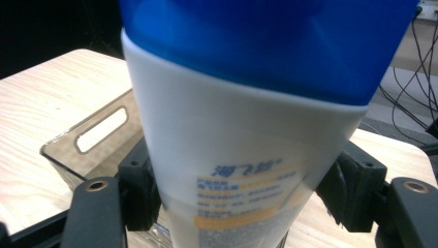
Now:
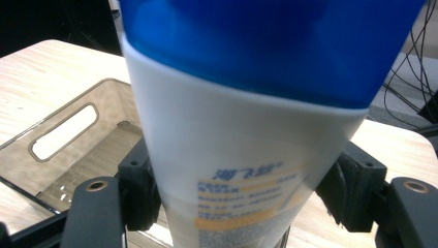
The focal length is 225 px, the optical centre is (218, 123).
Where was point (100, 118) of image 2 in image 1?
[129, 120]
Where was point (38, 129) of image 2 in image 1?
[82, 126]
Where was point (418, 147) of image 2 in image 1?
[416, 158]
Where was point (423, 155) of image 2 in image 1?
[419, 166]
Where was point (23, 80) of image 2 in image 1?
[58, 84]
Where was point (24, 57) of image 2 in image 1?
[59, 64]
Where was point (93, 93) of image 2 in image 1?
[125, 98]
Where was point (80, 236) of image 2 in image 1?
on the gripper
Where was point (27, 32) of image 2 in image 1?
[54, 40]
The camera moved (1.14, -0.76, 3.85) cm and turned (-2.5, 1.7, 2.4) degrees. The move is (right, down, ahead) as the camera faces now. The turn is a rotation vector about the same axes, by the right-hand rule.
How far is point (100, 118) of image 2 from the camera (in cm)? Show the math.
Same point in image 1: (129, 120)
Lens distortion: small
Without the rotation = (129, 120) rotated by (2.5, -1.7, -2.4) degrees = (121, 114)
Shift in x = 121 - 100 = 21 px
Pixels from centre = 121 - 218 = -97 px
Depth = (focal length * move right - pixels from centre * move ahead) / shift = (225 * 1.14 - (-97) * 3.85) / 21 = (256.5 - (-373.45)) / 21 = 629.95 / 21 = 30.0 cm
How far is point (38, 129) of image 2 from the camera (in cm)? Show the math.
Same point in image 1: (82, 126)
Lens distortion: small
Without the rotation = (82, 126) rotated by (2.5, -1.7, -2.4) degrees = (73, 122)
Shift in x = 73 - 38 = 35 px
Pixels from centre = 73 - 218 = -145 px
Depth = (focal length * move right - pixels from centre * move ahead) / shift = (225 * 1.14 - (-145) * 3.85) / 35 = (256.5 - (-558.25)) / 35 = 814.75 / 35 = 23.3 cm
